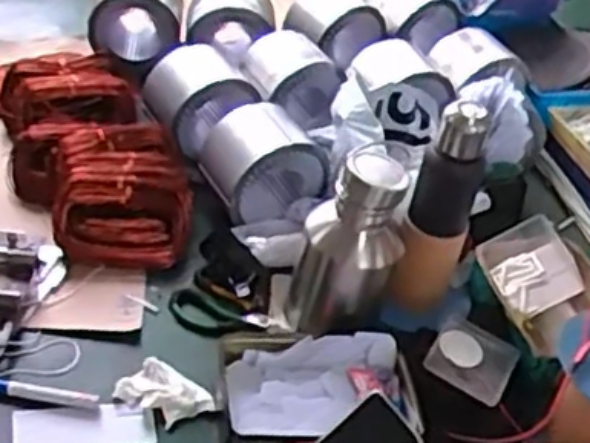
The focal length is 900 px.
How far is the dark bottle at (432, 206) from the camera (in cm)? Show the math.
Endpoints: (476, 103), (410, 309)
True size ~ 26.5 cm
Size in pixels = sqrt((476 - 410)**2 + (309 - 103)**2) = 216 px
Distance = focal length * true size / size in pixels = 900 * 26.5 / 216 = 110.4 cm
